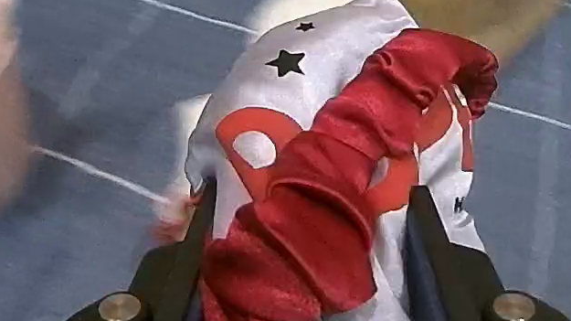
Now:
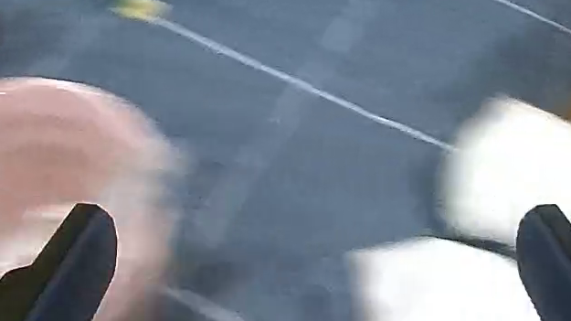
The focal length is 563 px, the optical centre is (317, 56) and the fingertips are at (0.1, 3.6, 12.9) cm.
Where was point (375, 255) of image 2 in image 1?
[193, 104]
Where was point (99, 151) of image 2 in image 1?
out of view
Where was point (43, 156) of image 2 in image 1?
out of view
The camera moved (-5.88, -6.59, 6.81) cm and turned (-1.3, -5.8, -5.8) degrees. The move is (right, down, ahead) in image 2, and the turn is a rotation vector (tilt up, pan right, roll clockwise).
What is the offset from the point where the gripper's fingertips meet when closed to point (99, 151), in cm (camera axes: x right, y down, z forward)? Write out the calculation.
In image 1: out of view, so can't triangulate
Depth by eye ≈ 18.2 cm
Right of the camera ≈ -7.5 cm
Down from the camera ≈ 3.3 cm
From the fingertips = (right, down, depth) − fingertips = (-7.5, 3.3, 18.2) − (0.1, 3.6, 12.9) = (-7.6, -0.3, 5.3) cm
Between the fingers? no
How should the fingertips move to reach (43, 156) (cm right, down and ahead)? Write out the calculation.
In image 1: out of view, so can't triangulate
Depth by eye ≈ 18.6 cm
Right of the camera ≈ -10.0 cm
Down from the camera ≈ 3.7 cm
From the fingertips = (right, down, depth) − fingertips = (-10.0, 3.7, 18.6) − (0.1, 3.6, 12.9) = (-10.1, 0.1, 5.7) cm
Between the fingers? no
